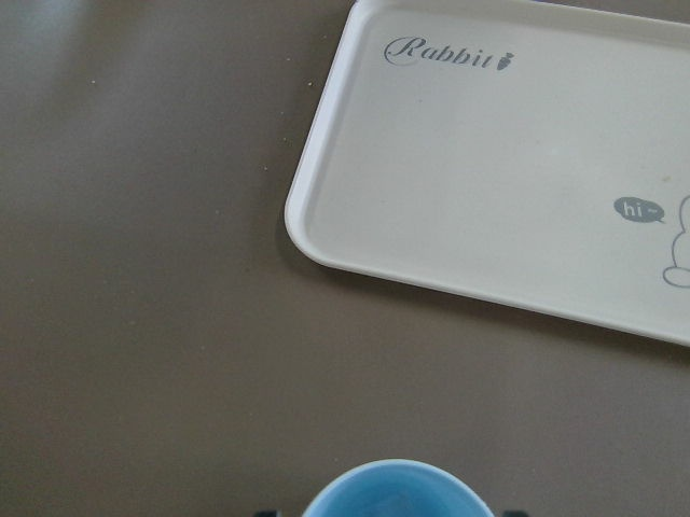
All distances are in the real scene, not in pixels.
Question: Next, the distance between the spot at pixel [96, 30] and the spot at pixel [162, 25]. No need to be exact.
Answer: ~50 mm

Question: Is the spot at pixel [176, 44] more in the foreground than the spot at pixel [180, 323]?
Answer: No

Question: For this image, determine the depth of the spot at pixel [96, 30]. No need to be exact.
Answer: ~374 mm

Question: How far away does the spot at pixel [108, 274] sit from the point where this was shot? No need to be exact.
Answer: ~298 mm

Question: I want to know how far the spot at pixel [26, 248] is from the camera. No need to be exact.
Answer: ~307 mm

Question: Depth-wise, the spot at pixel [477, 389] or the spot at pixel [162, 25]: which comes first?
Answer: The spot at pixel [477, 389]

